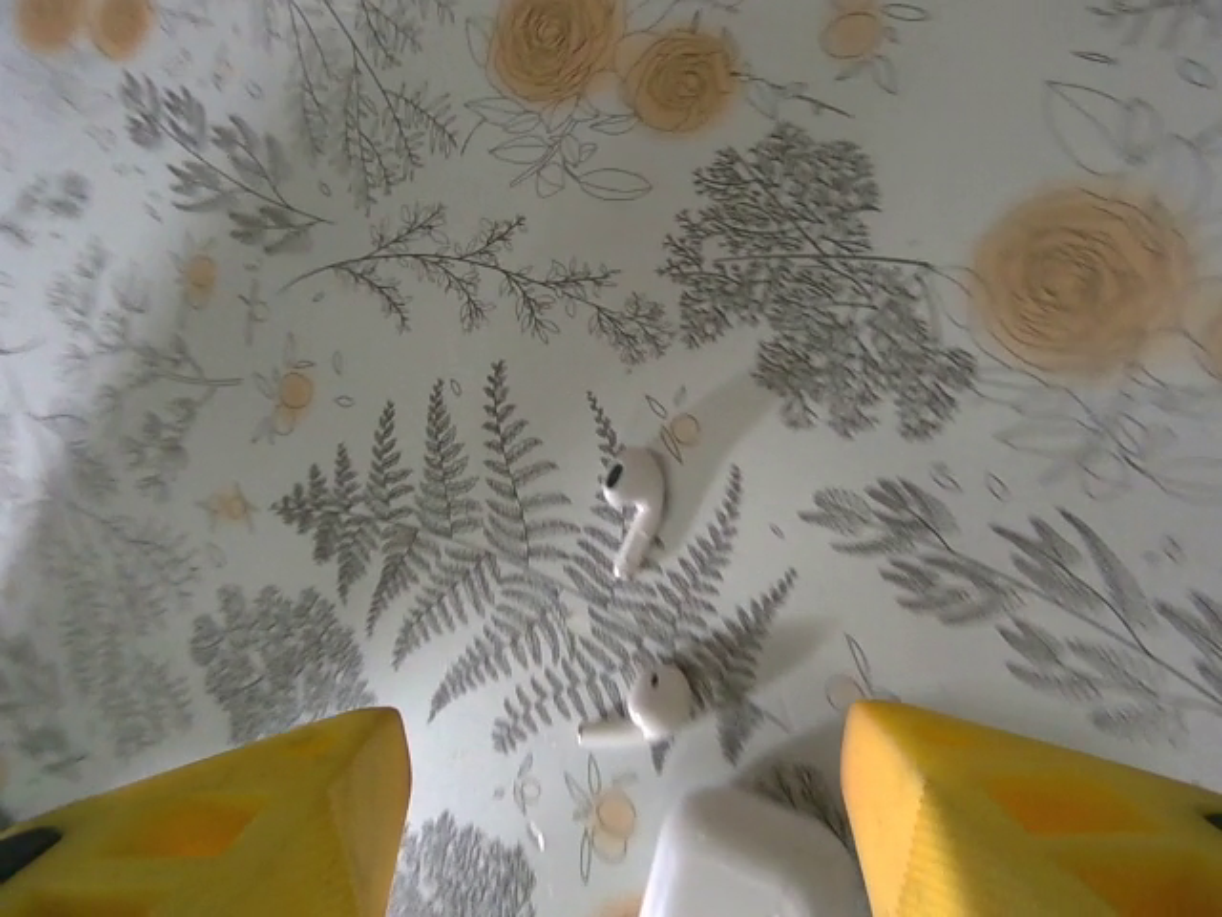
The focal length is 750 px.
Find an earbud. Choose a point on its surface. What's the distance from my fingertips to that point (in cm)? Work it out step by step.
Where the fingertips would meet: pixel (626, 742), depth ≈ 9.3 cm
Earbud: pixel (634, 482), depth ≈ 18.2 cm
Forward = object depth − fingertip depth = 18.2 − 9.3 = 8.9 cm
Right of the fingertips ≈ 0.3 cm
Down from the fingertips ≈ -3.0 cm
Total distance = √(forward² + right² + down²) = √(8.9² + 0.3² + (-3.0)²) = 9.4 cm
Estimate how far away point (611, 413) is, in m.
0.195
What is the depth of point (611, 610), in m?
0.193
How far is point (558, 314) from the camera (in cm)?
20.2
